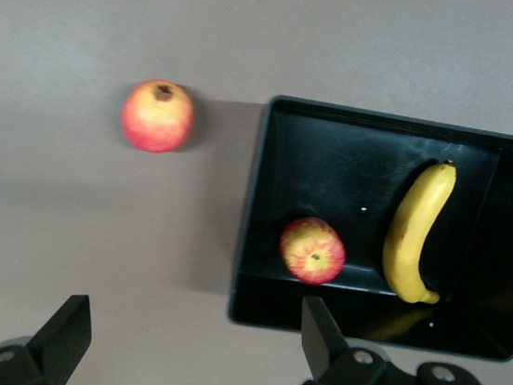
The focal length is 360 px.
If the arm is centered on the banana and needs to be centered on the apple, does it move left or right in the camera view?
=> left
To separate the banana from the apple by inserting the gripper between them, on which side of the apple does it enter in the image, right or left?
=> right
